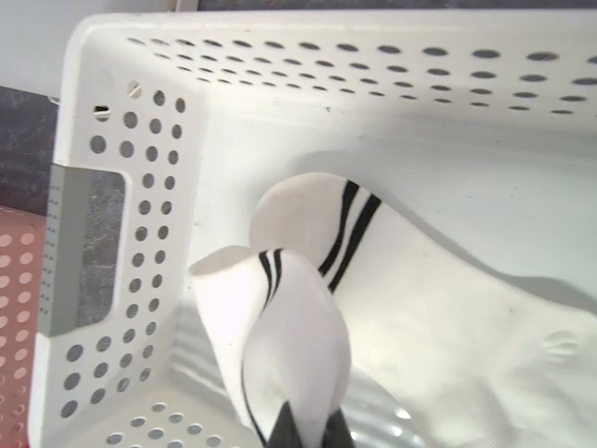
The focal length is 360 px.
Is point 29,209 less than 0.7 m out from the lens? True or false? true
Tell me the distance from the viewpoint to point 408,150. around 0.179 m
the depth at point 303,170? around 0.205 m
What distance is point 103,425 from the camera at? around 0.203 m
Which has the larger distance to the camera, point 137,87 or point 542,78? point 137,87
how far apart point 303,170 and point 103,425 around 0.173 m
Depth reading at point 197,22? around 0.136 m
